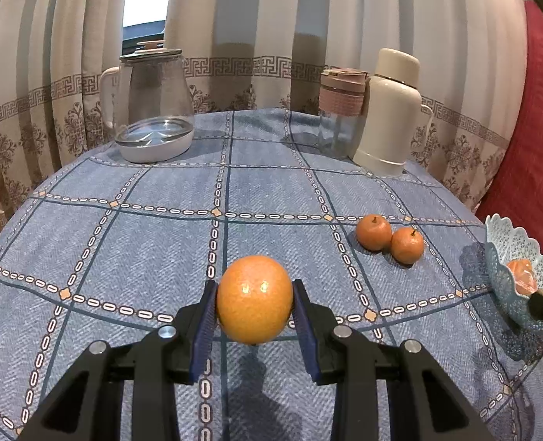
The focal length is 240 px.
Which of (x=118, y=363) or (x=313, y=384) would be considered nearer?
(x=118, y=363)

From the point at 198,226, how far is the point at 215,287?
137 millimetres

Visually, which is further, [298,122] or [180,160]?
[298,122]

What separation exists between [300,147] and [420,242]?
1.051ft

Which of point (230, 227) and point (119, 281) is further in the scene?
point (230, 227)

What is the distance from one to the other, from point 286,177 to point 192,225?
158 millimetres

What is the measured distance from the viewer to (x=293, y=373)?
0.429ft

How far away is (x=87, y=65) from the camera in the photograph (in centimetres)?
34.5

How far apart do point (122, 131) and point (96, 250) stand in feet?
1.000

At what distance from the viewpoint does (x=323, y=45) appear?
0.478 meters

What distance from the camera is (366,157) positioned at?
16.87 inches

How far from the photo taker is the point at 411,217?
29.8cm

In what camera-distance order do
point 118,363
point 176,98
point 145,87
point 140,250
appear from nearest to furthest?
1. point 118,363
2. point 140,250
3. point 145,87
4. point 176,98

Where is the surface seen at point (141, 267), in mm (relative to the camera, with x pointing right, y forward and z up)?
(-112, 181, -41)

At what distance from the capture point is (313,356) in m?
0.071

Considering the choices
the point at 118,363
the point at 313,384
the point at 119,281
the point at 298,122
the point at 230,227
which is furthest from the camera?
the point at 298,122

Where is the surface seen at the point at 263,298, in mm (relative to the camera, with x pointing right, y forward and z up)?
(-3, 98, -33)

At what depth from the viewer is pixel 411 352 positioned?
0.060 metres

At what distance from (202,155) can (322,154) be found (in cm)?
22.9

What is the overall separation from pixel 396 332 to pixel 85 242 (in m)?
0.297

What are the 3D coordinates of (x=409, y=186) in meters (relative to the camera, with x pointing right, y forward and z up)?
(0.252, 0.381, 0.062)

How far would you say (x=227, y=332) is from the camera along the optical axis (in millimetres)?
101

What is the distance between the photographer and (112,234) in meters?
0.201
